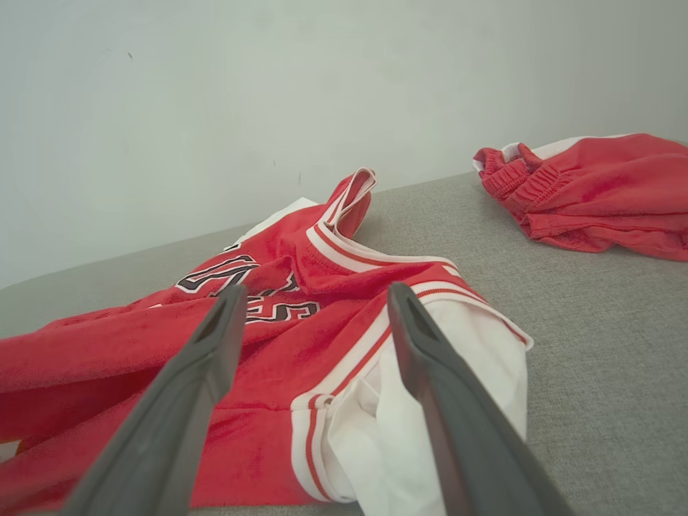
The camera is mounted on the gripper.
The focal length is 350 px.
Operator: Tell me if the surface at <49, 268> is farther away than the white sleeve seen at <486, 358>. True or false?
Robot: True
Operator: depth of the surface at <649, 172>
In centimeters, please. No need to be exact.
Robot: It's 25 centimeters away.
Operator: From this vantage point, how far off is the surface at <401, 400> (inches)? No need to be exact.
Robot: The depth is 6 inches.
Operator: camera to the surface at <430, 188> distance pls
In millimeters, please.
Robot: About 414 millimeters.
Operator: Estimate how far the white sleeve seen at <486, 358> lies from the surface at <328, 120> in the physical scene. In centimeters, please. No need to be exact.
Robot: Roughly 48 centimeters in a straight line.
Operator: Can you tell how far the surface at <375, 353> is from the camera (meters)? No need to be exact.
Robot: 0.20 meters from the camera.
